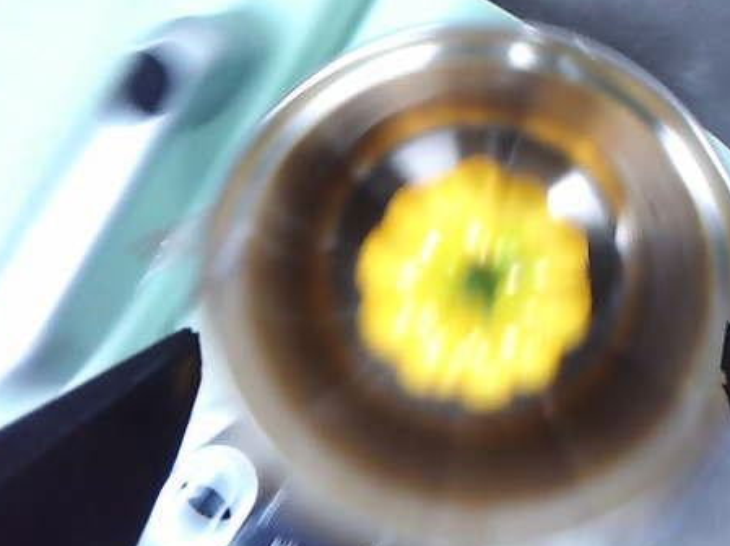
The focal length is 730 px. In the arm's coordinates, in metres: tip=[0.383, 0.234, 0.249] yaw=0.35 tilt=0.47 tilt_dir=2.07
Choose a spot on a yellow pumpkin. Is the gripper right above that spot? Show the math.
Yellow pumpkin: at (477, 280)
Going straight down, the gripper lands at: (486, 302)
Offset right in the picture ≈ -0.004 m
Offset up in the picture ≈ 0.008 m
Picture right, in the arm's axes = (cos(yaw), sin(yaw)) = (cos(0.35), sin(0.35)) = (0.939, 0.343)
Picture up, in the arm's axes = (-sin(yaw), cos(yaw)) = (-0.343, 0.939)
Move = offset right × picture right + offset up × picture up = -0.004 × (0.939, 0.343) + 0.008 × (-0.343, 0.939) = (-0.007, 0.006) m
New position = tip + move = (0.383, 0.234) + (-0.007, 0.006) = (0.376, 0.240) m
Distance to move = √((-0.007)² + 0.006²) = 0.009 m
Lined up (within 0.02 m)? 0.009 < 0.02, so yes
